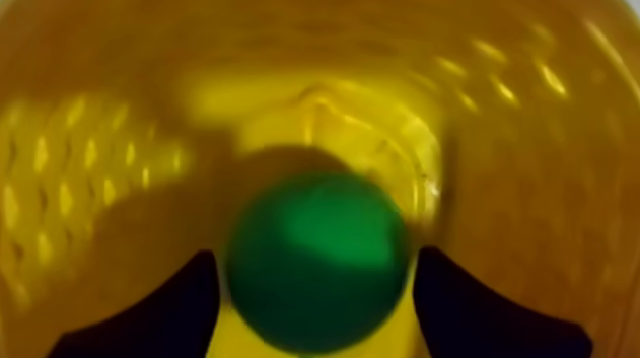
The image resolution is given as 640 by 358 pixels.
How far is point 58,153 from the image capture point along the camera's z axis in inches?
4.41

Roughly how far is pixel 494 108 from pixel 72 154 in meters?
0.148

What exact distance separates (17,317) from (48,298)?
0.055 feet

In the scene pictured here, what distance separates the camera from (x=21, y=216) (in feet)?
0.333

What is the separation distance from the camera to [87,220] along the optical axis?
132 millimetres

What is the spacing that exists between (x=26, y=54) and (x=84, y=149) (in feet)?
0.156

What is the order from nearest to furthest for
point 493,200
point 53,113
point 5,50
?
point 5,50, point 53,113, point 493,200

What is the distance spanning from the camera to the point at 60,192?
4.61 inches

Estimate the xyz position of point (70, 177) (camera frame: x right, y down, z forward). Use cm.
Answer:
(-8.9, 0.0, 12.0)

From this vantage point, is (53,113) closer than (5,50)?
No

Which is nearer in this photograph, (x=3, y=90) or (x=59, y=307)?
(x=3, y=90)

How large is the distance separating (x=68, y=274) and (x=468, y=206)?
0.158m

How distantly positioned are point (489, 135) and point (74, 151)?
14.7cm

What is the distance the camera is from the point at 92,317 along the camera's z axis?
0.134 meters

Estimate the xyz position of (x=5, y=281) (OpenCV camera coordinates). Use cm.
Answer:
(-10.2, 3.3, 9.4)

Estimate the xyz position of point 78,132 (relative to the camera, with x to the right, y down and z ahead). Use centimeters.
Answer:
(-8.3, -1.6, 11.6)

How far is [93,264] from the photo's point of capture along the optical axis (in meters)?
0.136

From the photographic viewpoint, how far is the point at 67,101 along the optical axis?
0.106m

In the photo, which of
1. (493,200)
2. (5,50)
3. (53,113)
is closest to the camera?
(5,50)

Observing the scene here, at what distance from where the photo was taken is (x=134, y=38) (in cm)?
10.2

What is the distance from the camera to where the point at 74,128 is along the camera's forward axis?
11.4 cm

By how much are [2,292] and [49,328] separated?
28 mm
